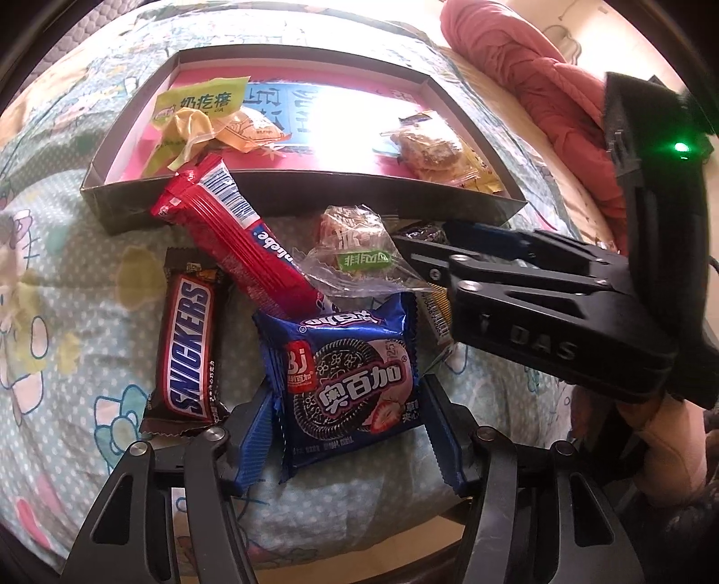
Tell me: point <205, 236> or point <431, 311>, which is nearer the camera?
point <205, 236>
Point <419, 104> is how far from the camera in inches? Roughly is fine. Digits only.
10
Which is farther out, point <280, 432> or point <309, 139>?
point <309, 139>
